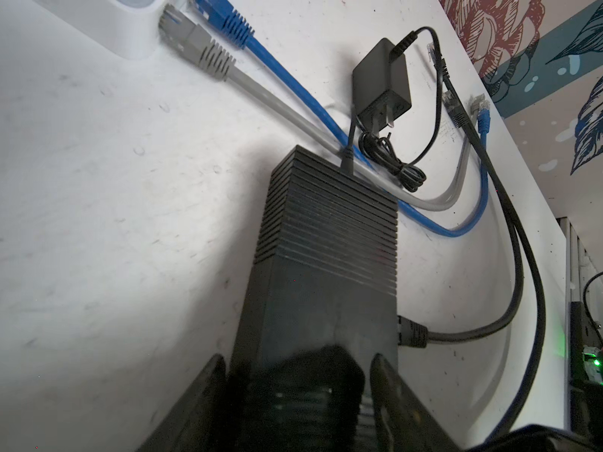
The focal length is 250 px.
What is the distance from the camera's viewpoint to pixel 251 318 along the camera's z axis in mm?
97

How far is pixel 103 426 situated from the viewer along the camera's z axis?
7.7cm

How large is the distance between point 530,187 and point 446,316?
37.6 centimetres

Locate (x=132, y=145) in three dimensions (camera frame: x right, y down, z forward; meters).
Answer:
(-0.067, -0.030, 0.098)

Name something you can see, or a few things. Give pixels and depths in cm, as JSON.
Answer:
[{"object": "black ribbed switch", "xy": [328, 234], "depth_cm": 11.2}]

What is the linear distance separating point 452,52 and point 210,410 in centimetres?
50.7

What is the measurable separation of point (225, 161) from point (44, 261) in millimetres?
72

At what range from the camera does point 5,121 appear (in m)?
0.08

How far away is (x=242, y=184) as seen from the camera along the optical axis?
4.78 inches

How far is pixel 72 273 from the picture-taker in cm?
8.0

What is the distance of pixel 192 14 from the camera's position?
0.13 meters

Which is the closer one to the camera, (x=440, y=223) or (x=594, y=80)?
(x=440, y=223)

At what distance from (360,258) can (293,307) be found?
0.04 m

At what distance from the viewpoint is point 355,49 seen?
0.724 feet

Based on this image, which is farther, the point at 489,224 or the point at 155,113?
the point at 489,224

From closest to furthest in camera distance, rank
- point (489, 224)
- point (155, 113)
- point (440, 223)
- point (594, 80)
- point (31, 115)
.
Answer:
1. point (31, 115)
2. point (155, 113)
3. point (440, 223)
4. point (489, 224)
5. point (594, 80)

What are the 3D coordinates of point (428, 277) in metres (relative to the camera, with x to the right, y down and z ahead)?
(0.094, 0.035, 0.191)

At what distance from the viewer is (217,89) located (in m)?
0.13
